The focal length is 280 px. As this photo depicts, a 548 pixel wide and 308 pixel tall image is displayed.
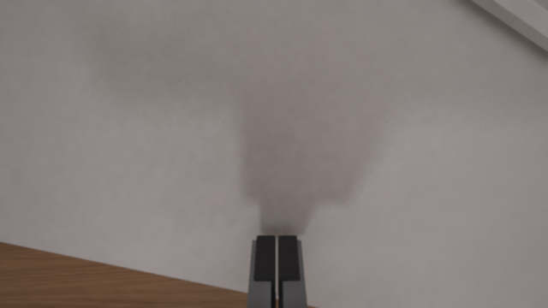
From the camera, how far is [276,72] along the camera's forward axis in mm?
95

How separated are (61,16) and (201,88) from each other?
0.047m

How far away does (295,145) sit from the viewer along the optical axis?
0.358 ft

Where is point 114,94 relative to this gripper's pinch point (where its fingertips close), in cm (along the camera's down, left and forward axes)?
(-6.6, 5.9, -2.3)

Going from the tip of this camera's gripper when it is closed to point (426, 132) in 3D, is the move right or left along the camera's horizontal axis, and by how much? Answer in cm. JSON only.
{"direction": "right", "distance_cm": 5.6}

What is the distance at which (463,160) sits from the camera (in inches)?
4.35

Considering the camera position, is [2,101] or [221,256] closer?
[2,101]

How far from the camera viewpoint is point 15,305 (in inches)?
6.97

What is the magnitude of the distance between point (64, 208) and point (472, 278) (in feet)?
0.684

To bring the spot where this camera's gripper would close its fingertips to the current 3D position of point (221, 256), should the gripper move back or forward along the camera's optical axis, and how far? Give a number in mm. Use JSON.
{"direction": "forward", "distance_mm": 21}

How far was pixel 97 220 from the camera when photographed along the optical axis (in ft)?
0.441

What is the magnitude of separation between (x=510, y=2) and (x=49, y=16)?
136 mm

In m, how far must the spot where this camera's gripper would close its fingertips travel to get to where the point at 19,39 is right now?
0.123

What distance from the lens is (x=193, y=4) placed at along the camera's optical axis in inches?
3.34

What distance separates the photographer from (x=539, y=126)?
0.102m

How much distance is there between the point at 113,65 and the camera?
0.312 feet

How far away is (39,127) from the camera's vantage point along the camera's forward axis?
10.9 cm

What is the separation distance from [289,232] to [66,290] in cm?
14.3

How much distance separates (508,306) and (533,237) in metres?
0.058

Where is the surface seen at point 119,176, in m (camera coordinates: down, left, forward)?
(0.010, 0.067, 0.120)

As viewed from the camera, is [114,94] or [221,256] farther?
[221,256]

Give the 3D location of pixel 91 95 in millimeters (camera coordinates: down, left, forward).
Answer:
(-21, 66, 101)

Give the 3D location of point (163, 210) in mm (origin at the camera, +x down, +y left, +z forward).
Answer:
(26, 52, 130)

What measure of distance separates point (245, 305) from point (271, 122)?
0.123 m
